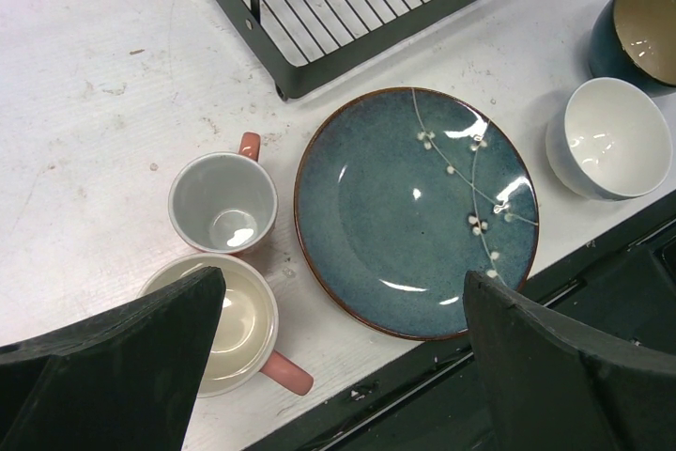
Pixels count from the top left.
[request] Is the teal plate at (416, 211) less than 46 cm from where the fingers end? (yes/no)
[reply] yes
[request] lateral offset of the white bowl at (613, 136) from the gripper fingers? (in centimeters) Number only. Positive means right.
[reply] 26.5
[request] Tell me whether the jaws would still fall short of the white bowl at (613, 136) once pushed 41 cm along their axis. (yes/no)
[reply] no
